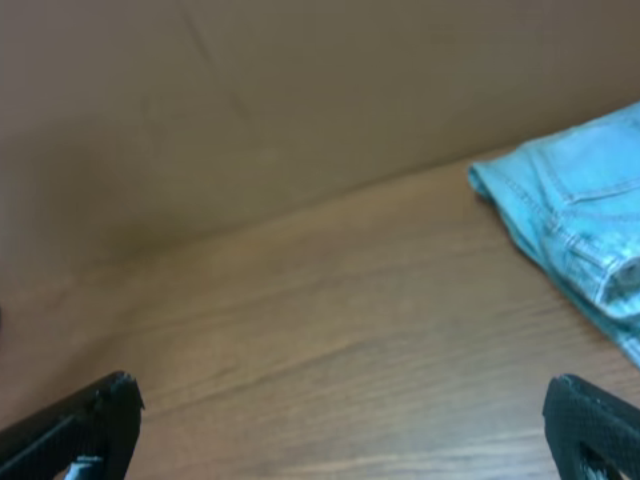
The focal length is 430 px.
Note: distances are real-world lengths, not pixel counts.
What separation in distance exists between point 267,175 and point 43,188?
0.31m

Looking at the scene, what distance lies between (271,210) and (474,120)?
319 mm

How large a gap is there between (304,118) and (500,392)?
1.268 ft

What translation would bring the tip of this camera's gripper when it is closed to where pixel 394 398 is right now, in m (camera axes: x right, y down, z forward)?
(0.067, 0.117, 0.316)

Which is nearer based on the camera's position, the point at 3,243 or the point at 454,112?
the point at 454,112

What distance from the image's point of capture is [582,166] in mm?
450

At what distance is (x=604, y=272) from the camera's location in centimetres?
33.8

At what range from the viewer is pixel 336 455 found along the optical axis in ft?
1.30

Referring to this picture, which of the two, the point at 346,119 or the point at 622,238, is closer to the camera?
the point at 622,238

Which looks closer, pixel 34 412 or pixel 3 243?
pixel 34 412

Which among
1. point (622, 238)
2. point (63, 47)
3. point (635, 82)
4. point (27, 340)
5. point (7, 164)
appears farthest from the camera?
point (27, 340)

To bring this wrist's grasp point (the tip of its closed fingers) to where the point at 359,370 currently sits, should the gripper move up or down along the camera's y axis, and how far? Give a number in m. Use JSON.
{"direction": "down", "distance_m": 0.100}

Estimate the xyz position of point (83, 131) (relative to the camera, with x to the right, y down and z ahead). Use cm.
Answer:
(-29.7, -13.7, 55.5)

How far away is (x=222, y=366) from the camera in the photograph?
51.4 centimetres

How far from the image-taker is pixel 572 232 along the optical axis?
38.0 centimetres

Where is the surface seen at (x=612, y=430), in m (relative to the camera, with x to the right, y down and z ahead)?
(0.049, 0.032, 0.070)

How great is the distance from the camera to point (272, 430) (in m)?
0.43

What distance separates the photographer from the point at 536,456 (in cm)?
33.5

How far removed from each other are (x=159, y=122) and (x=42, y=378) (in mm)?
389

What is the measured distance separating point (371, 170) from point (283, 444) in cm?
37.8

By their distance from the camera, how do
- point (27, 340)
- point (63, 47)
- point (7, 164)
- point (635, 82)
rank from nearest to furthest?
point (63, 47) < point (635, 82) < point (7, 164) < point (27, 340)

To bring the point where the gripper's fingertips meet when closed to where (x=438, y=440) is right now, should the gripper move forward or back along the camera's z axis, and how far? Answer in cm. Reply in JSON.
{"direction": "forward", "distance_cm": 27.6}

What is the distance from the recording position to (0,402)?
0.61 meters

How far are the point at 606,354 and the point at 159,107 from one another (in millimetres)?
545

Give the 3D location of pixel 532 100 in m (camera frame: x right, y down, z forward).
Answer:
(0.279, -0.183, 0.549)

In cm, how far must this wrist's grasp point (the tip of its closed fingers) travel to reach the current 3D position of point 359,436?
34.0

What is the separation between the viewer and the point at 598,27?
1.587ft
